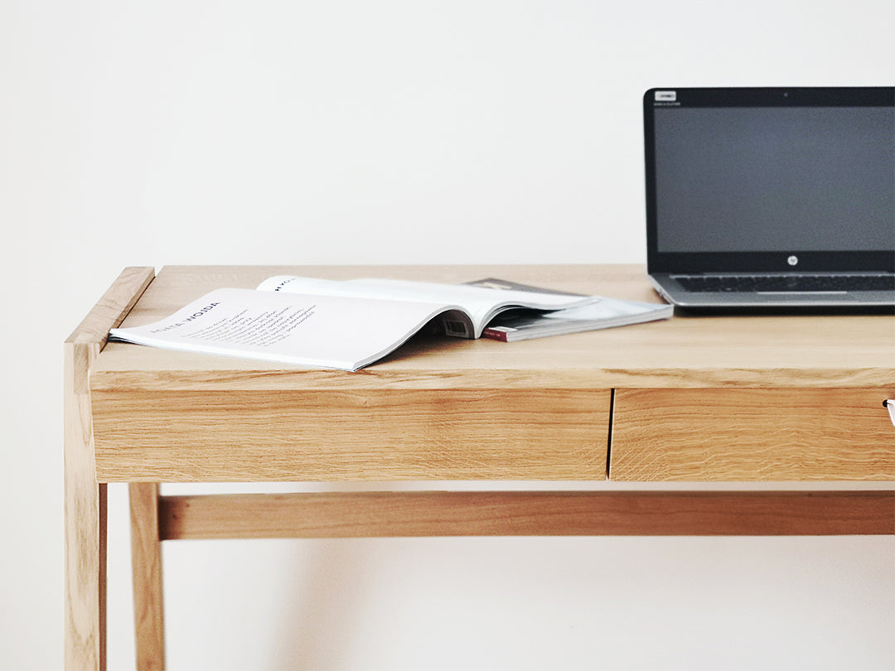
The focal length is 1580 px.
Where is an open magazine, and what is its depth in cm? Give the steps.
Position in the image: (331, 320)
Edge pixels: (109, 334), (596, 298)
Span in the image = √((596 − 109)² + (334 − 298)²) = 488 px
Actual span ≈ 43.1 cm
Depth = focal length × actual span / span in the image = 1580 × 43.1 / 488 = 139.5 cm
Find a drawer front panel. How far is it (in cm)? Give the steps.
Position in the image: (354, 436)
Edge pixels: (96, 436), (607, 436)
Span in the image = 607 − 96 = 511 px
Actual span ≈ 41.9 cm
Depth = focal length × actual span / span in the image = 1580 × 41.9 / 511 = 129.6 cm
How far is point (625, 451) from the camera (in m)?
1.310
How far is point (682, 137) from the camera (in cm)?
167.1
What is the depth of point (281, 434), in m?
1.294
